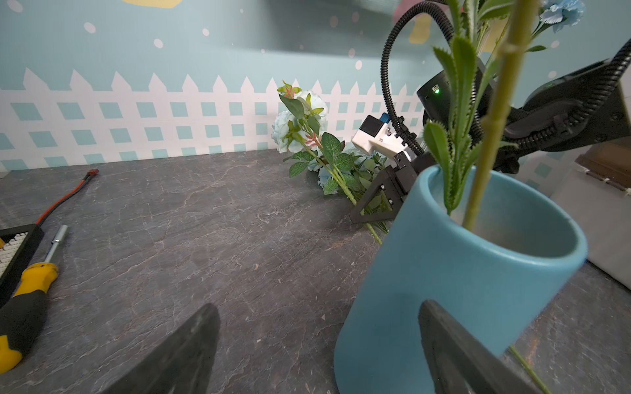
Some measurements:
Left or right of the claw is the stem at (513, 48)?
Right
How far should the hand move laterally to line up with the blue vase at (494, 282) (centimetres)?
6.9cm right
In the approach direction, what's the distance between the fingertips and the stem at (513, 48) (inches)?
0.5in
